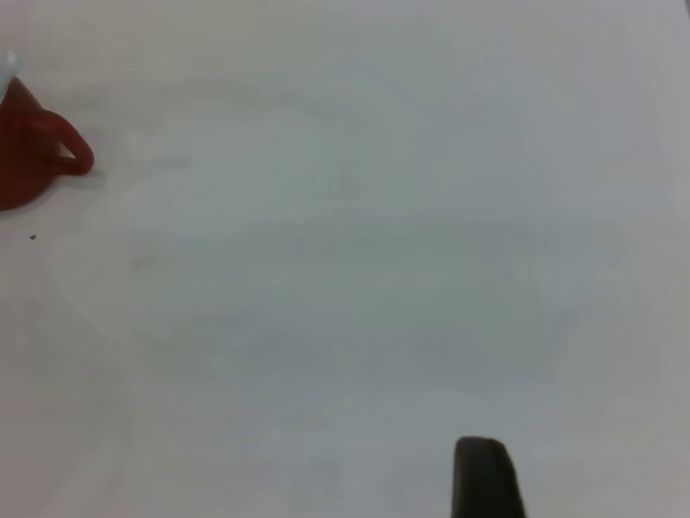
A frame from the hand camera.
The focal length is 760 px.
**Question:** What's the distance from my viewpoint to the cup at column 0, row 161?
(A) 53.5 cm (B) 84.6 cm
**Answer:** (A) 53.5 cm

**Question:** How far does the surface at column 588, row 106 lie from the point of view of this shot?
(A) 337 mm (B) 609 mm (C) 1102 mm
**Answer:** (B) 609 mm

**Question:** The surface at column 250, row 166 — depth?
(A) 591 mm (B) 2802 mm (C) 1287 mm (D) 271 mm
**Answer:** (A) 591 mm

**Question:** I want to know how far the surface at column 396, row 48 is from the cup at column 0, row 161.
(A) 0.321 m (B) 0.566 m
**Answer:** (A) 0.321 m

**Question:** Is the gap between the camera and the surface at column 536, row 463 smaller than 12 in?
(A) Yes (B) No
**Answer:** (B) No

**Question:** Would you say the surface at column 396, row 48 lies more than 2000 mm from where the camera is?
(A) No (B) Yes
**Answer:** (A) No

